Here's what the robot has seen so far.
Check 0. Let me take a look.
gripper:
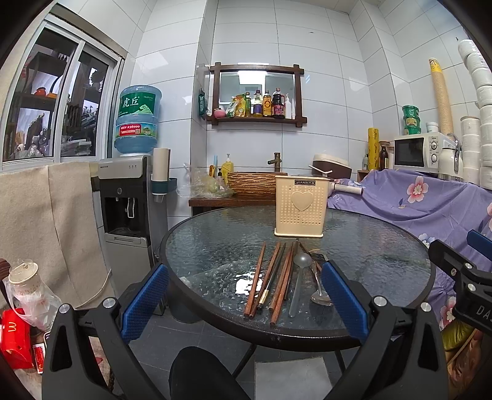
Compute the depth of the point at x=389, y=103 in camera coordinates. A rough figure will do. 103 centimetres
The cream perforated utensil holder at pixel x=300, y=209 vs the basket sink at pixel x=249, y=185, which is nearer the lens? the cream perforated utensil holder
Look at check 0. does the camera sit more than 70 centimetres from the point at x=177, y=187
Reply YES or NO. YES
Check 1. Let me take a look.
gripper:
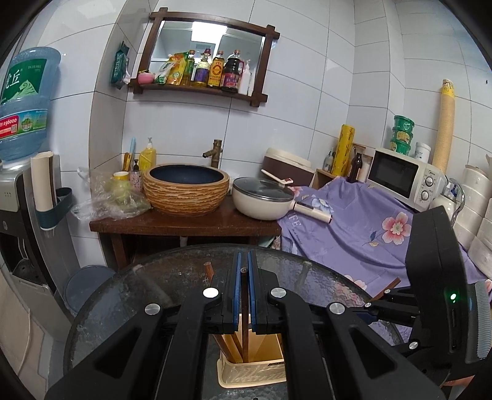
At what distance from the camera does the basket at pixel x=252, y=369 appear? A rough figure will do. 15 centimetres
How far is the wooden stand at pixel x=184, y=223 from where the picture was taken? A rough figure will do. 68 centimetres
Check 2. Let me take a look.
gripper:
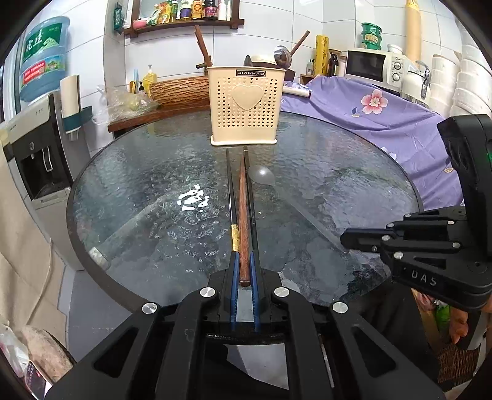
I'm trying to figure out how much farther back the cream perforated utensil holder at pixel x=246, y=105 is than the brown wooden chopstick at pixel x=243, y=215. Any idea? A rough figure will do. 11 centimetres
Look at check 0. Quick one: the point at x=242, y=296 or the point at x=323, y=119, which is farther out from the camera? the point at x=323, y=119
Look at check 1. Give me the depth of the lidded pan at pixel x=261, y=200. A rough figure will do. 74 centimetres
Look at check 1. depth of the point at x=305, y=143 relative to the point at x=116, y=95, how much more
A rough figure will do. 58 centimetres
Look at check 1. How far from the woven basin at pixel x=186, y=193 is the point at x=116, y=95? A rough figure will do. 61 centimetres
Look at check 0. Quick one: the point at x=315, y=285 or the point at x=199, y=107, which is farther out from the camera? the point at x=199, y=107
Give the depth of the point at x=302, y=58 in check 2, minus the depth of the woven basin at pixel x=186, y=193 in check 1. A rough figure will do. 45 centimetres
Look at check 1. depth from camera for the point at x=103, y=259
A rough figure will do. 67 centimetres
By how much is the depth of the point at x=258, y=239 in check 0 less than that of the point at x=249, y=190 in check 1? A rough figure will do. 29 centimetres
